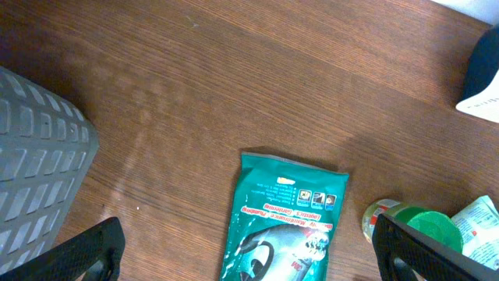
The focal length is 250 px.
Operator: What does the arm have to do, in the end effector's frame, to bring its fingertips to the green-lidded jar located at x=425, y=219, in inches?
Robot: 7.1 in to the right, 4.5 in down and 5.0 in forward
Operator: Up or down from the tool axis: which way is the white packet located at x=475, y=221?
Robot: down
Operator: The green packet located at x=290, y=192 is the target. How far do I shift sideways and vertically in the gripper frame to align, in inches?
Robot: 2.0 in to the right and 4.8 in down
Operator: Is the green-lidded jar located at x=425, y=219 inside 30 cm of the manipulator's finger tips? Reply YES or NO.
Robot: YES
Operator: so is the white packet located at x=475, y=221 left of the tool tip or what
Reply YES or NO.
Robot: NO
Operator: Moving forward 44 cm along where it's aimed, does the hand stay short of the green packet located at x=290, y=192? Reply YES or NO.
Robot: NO
